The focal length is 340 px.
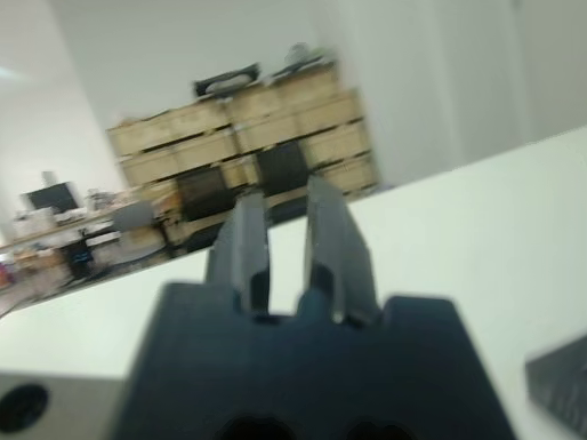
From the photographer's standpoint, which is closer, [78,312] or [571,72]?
[78,312]

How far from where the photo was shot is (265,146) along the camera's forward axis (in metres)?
2.767

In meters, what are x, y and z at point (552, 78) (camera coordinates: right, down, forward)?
(1.664, -0.912, 2.204)

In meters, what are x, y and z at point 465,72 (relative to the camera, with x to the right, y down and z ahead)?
(1.236, -1.061, 2.476)

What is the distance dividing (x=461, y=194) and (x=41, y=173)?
366.7 cm

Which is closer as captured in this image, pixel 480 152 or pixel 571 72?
pixel 571 72

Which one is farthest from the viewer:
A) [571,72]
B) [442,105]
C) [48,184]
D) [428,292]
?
[48,184]

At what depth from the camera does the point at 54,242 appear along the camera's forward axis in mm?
2963

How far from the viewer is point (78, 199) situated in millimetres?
3109

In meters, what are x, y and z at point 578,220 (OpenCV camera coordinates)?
(0.288, 0.000, 0.344)

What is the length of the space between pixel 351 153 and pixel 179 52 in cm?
170.7

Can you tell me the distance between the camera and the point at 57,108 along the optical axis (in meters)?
2.943

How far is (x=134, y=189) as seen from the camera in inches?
112.34

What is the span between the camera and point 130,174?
9.341ft

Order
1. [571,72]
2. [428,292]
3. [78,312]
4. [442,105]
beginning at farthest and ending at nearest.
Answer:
[442,105], [571,72], [78,312], [428,292]

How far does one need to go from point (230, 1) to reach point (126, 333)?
124.68 inches

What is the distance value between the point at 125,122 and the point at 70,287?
159.1 cm

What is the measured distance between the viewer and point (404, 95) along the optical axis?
2.601 m

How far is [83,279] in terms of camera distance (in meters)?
3.033

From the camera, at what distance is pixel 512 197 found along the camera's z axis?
46.7cm

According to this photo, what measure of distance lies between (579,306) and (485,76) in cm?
274.8

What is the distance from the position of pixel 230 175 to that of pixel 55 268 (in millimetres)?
1894
